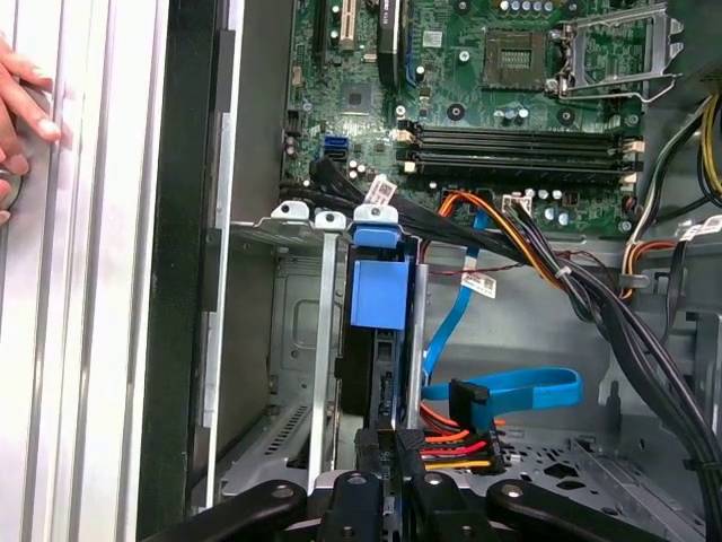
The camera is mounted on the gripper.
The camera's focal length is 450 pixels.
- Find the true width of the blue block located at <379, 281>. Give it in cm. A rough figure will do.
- 2 cm or so.
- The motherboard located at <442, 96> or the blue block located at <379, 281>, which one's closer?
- That's the blue block.
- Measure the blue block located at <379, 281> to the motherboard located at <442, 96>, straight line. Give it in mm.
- Somewhere around 196 mm.
